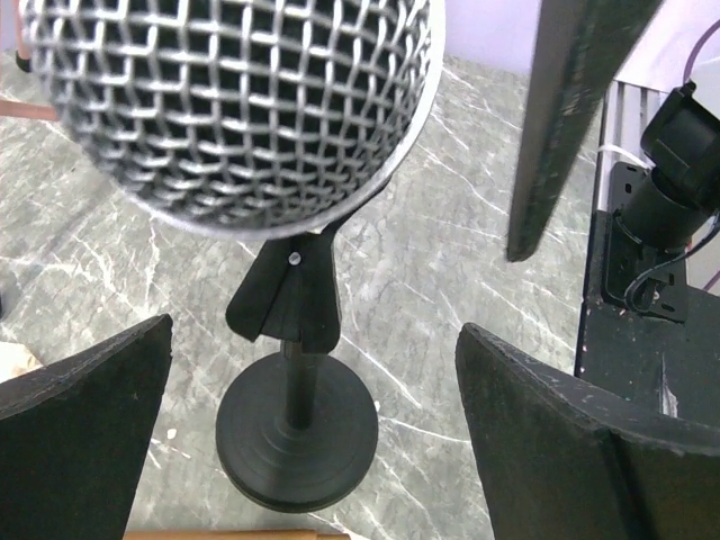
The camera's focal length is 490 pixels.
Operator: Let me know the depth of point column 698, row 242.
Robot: Roughly 467 mm
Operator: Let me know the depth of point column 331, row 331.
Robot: Roughly 197 mm
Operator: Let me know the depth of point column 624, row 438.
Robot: Roughly 68 mm
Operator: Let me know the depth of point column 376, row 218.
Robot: Roughly 465 mm
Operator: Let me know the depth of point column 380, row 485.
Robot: Roughly 317 mm
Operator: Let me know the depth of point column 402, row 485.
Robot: Roughly 319 mm
